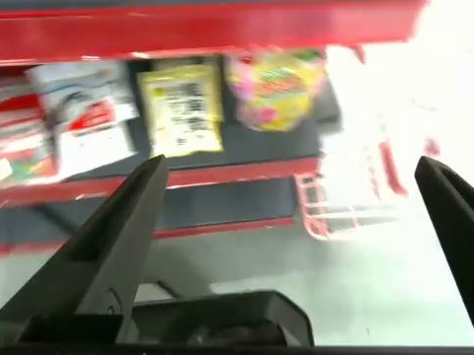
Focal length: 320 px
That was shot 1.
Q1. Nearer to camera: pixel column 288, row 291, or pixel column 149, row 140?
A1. Pixel column 149, row 140 sits closer.

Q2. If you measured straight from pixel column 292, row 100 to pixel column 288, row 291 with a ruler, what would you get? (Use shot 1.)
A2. Roughly 71.0 cm.

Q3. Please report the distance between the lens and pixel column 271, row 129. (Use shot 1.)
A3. Close to 66.0 cm.

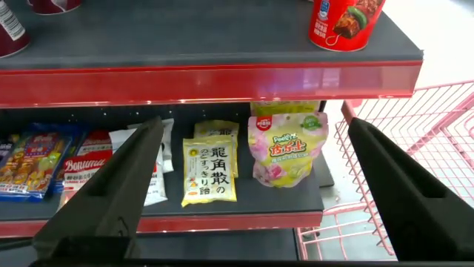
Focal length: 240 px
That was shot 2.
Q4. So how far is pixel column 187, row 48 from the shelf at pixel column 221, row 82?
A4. Straight line: 5.4 cm.

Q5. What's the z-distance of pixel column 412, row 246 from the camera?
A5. 7.6 cm or so.

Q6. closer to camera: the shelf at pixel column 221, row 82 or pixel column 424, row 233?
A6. pixel column 424, row 233

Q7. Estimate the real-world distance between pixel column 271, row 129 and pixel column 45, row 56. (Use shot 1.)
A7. About 44.9 cm, straight-line.

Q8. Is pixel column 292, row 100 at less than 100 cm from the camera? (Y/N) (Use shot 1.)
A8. Y

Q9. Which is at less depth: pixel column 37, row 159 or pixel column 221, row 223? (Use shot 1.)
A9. Pixel column 37, row 159, by the look of it.

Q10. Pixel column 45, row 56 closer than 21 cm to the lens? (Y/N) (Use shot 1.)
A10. N

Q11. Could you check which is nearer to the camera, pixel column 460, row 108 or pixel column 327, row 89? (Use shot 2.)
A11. Pixel column 327, row 89, by the look of it.

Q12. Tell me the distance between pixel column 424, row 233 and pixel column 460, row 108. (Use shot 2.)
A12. Around 71.2 cm.

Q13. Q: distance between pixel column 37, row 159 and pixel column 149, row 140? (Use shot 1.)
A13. Straight line: 20.5 cm.

